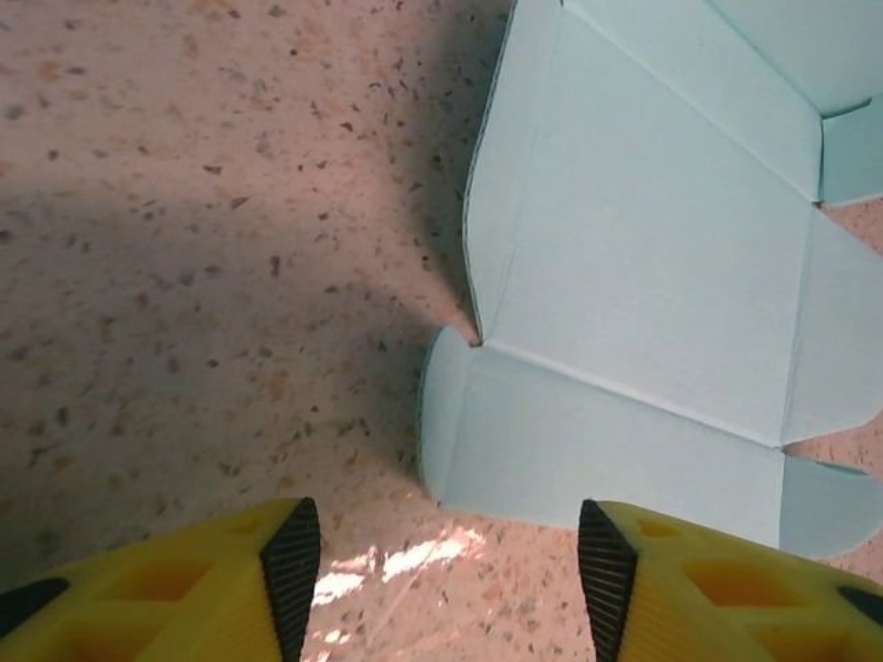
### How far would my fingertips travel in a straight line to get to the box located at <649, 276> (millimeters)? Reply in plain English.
Measured at the fingertips, my distance to the box located at <649, 276> is 110 millimeters.

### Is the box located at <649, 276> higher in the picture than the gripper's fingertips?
Yes.

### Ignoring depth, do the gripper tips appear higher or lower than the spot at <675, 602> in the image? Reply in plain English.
The gripper tips are higher in the image.

